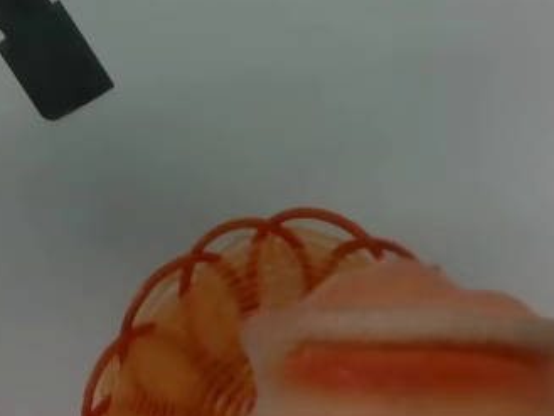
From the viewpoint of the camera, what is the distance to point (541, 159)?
39.2cm

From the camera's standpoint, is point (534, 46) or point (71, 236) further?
point (534, 46)

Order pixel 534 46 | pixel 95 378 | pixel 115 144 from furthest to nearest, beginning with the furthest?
1. pixel 534 46
2. pixel 115 144
3. pixel 95 378

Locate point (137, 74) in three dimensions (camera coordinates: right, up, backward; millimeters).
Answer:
(-52, 50, -376)

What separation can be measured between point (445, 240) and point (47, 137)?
0.146m

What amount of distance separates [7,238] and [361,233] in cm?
12.1

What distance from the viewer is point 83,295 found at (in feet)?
1.110

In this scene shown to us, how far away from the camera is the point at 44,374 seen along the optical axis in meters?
0.326

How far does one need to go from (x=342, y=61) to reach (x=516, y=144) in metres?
0.071

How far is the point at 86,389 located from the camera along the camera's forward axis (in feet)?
1.066

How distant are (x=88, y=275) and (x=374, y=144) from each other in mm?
117

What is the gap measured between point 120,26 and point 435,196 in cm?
13.4

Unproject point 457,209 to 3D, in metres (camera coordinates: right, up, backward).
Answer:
(0.065, 0.000, -0.377)

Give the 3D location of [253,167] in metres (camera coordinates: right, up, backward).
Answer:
(-0.008, 0.015, -0.369)

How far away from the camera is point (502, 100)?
0.399m

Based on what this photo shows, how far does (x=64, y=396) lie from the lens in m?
0.324

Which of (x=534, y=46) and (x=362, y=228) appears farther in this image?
(x=534, y=46)

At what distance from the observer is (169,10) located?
1.279 ft

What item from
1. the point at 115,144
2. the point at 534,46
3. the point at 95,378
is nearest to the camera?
the point at 95,378

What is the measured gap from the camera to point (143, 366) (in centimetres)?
31.6

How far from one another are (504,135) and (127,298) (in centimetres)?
15.6

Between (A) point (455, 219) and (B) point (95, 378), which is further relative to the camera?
(A) point (455, 219)

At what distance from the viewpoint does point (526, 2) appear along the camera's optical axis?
420 millimetres
